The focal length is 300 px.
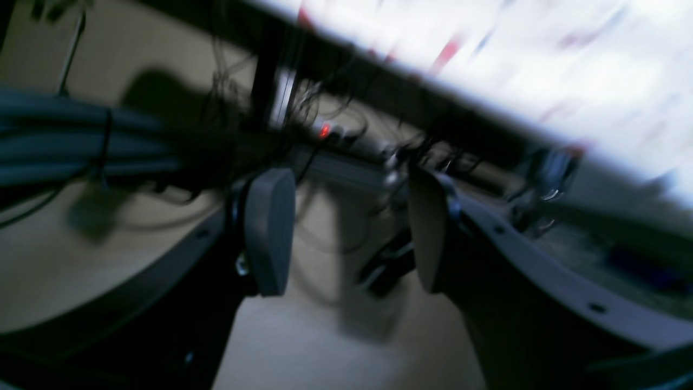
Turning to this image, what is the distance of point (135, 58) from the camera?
0.367 metres

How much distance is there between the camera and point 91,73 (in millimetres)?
367

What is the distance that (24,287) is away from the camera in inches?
15.28

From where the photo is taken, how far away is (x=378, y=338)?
0.439m

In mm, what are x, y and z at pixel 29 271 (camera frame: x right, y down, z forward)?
(-421, 100, 386)

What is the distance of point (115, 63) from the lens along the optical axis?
366 millimetres

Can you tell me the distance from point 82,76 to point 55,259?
0.786 feet

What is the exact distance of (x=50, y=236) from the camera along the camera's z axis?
38.1cm

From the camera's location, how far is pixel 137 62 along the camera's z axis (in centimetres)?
36.7

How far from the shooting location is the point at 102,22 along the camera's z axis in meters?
0.358

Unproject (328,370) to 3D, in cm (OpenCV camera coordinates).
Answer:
(-2.9, 25.8, 44.0)

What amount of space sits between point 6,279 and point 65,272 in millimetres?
79

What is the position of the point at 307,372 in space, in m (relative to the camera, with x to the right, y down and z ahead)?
(-0.060, 0.262, 0.438)

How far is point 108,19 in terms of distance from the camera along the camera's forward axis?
35.8cm

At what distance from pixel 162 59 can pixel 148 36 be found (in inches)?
1.20
